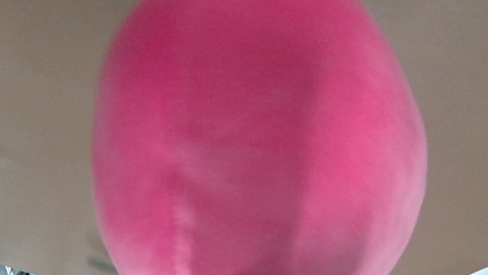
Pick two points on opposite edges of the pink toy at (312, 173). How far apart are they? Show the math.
True span ≈ 13.4 cm
Endpoints: (108, 247), (423, 134)
Apparent span = √((423 - 108)² + (247 - 134)²) = 335 px
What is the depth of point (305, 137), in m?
0.156
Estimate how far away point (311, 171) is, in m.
0.154
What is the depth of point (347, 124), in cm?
16.3
